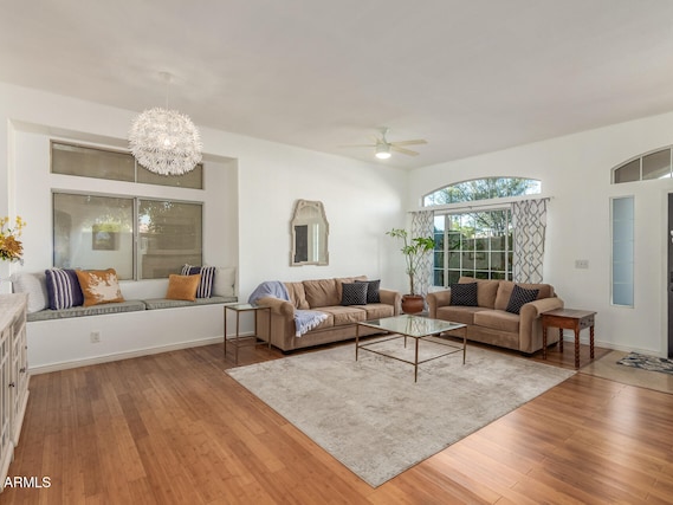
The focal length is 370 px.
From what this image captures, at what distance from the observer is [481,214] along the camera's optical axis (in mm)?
6423

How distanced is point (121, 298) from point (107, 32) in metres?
3.06

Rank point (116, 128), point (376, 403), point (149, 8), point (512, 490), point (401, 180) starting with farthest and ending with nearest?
point (401, 180) > point (116, 128) > point (376, 403) > point (149, 8) > point (512, 490)

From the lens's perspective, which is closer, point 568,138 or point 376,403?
point 376,403

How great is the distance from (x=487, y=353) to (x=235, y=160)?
4.35 meters

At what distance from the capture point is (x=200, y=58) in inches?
127

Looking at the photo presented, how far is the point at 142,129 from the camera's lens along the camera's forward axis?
3202mm

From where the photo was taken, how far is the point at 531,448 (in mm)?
2451

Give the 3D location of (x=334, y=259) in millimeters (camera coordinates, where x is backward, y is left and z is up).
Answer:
(-6499, 35, -123)

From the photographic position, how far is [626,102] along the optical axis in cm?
400

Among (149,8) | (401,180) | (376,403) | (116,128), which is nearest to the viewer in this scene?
(149,8)

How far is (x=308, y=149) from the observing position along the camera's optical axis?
6107 millimetres

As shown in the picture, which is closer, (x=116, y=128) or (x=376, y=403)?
(x=376, y=403)

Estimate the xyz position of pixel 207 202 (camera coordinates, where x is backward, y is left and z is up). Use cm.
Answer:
(-566, 195, 75)

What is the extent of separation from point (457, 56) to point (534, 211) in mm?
3283

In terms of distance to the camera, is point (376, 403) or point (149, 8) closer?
point (149, 8)

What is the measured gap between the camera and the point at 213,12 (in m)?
2.60

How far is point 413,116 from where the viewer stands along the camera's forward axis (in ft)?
14.7

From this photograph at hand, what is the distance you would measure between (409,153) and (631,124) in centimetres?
280

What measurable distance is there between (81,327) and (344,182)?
4.38 metres

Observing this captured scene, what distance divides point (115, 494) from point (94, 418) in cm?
117

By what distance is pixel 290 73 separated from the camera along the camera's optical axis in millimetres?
3480

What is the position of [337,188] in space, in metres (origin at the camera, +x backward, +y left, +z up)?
(-6.53, -0.03, 1.13)
